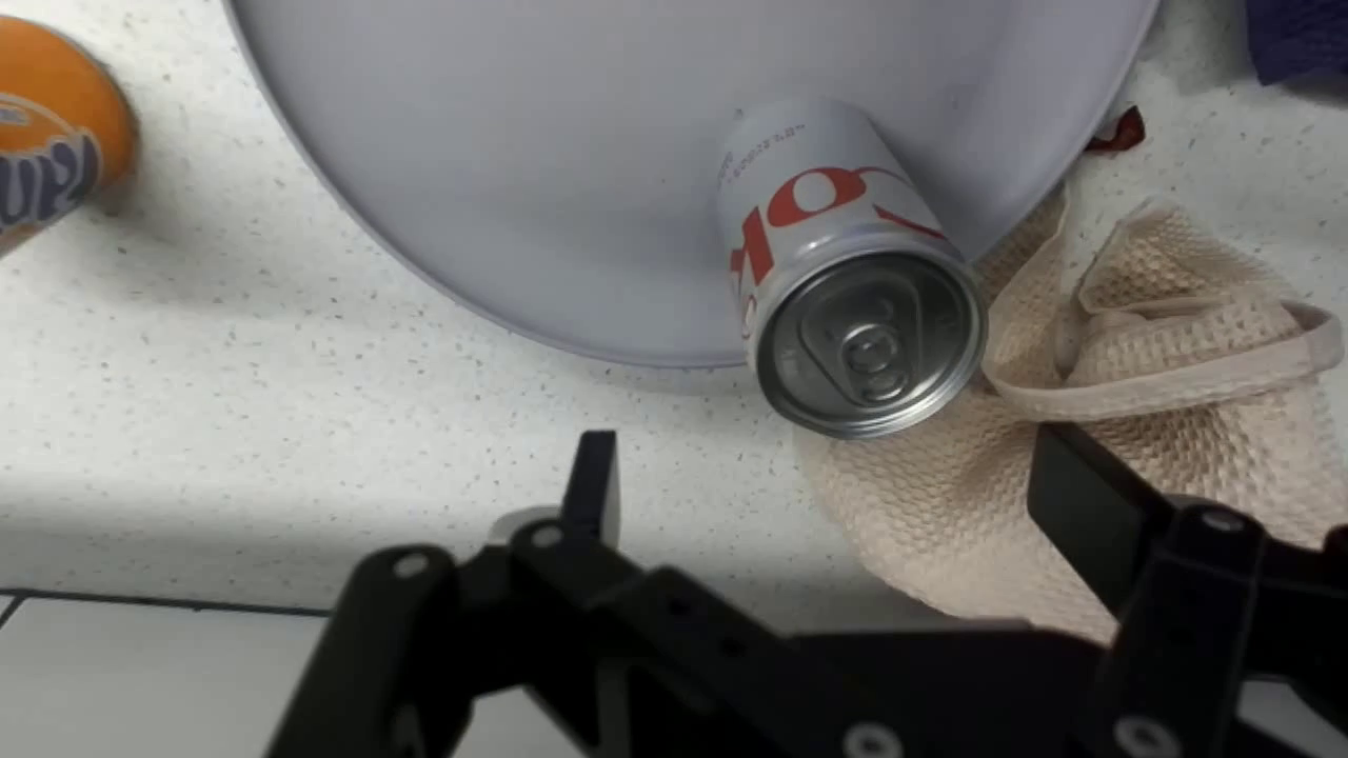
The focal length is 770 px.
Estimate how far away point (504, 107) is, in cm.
24.6
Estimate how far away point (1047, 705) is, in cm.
8.2
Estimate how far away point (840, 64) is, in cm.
24.2
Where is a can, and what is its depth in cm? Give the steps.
Pixel: (864, 314)
Endpoints: (733, 292), (946, 239)
Size in pixels = sqrt((946 - 733)^2 + (292 - 239)^2) = 219 px
Physical size: about 5.1 cm
Depth = focal length * physical size / size in pixels = 770 * 5.1 / 219 = 17.9 cm
